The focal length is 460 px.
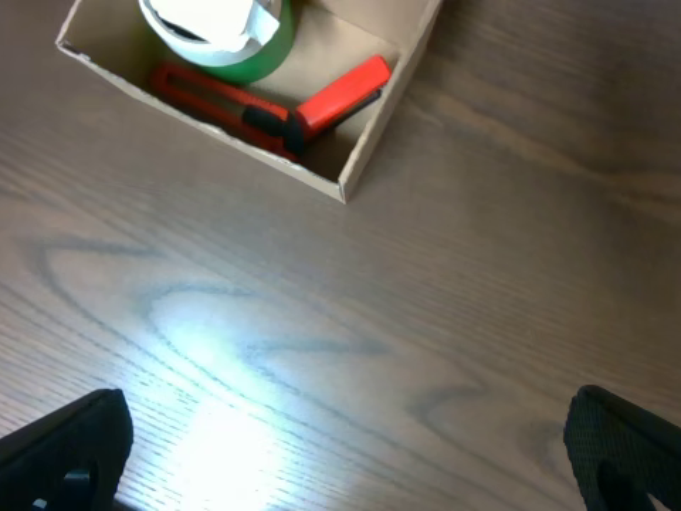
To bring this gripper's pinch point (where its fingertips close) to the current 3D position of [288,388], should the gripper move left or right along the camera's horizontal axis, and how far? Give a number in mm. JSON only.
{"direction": "left", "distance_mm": 42}

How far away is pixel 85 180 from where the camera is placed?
37.0 cm

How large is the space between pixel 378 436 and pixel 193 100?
0.999 feet

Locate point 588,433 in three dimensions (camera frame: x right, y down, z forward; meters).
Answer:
(0.047, 0.033, 0.086)

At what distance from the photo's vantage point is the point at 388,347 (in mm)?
365

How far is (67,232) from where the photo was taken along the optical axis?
37.1 centimetres

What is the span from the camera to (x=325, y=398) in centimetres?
36.6

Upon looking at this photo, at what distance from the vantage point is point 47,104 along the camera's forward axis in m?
0.370

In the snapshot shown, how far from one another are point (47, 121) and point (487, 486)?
45.8 cm

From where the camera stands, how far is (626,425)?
0.076 meters

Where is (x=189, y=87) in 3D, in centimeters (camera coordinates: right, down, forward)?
(-12.0, -13.4, 36.5)

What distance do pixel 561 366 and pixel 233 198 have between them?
0.956 ft

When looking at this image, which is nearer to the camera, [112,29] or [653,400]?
[112,29]

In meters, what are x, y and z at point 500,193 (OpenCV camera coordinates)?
(0.126, -0.049, 0.361)

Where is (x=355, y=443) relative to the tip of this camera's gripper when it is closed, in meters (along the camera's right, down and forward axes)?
(0.011, 0.115, 0.271)

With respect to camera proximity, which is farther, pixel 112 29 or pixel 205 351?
pixel 205 351

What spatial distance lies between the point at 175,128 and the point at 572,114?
0.315m

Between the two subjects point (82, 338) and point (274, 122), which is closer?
point (274, 122)

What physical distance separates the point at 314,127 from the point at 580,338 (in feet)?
0.860

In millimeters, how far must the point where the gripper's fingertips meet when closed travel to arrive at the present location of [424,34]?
247

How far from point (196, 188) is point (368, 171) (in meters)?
0.137

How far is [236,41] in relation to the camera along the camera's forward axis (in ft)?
0.864

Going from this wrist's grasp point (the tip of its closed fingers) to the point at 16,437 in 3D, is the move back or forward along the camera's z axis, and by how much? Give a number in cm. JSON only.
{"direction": "back", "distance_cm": 2.3}

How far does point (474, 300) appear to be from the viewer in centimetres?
36.2

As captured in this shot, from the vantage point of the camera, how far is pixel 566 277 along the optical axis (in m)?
0.359
